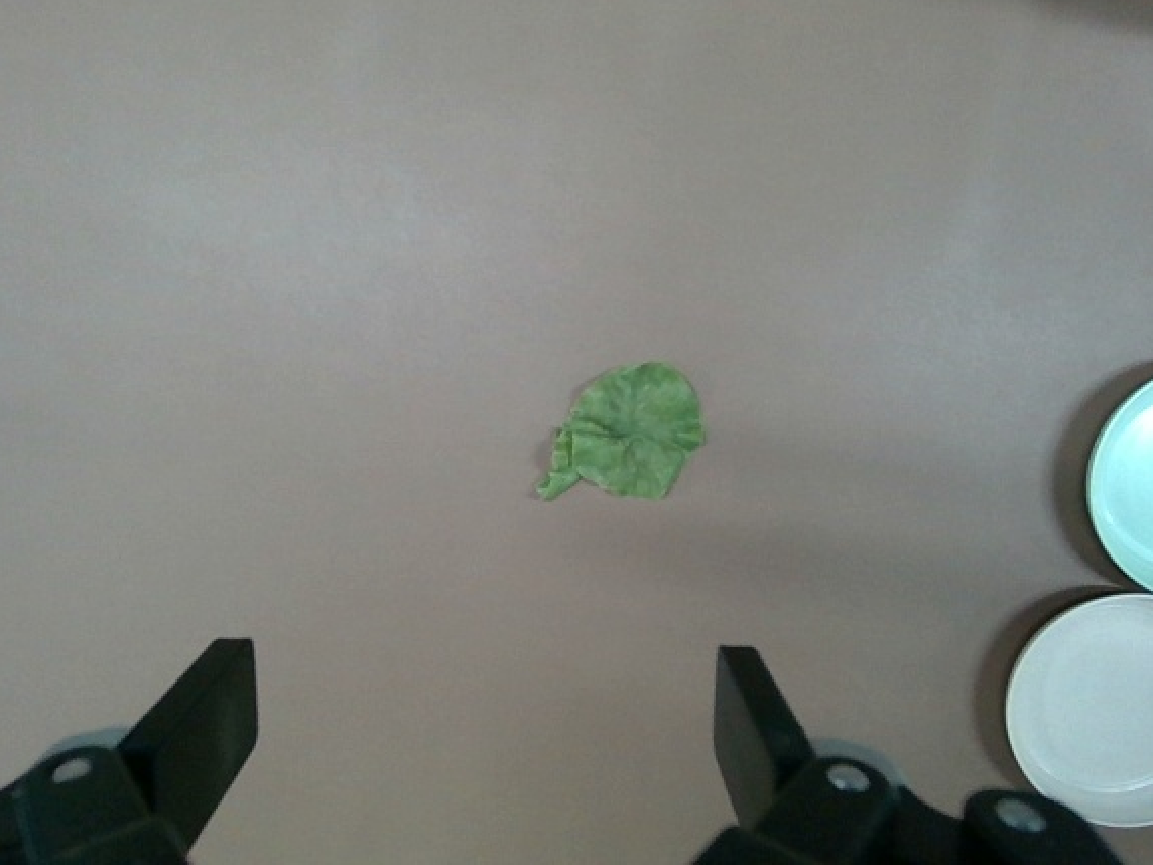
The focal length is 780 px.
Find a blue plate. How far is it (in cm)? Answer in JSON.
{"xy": [1131, 460], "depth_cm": 63.5}
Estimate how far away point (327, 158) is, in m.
0.644
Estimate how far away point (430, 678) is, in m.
0.675
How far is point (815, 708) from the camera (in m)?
0.668
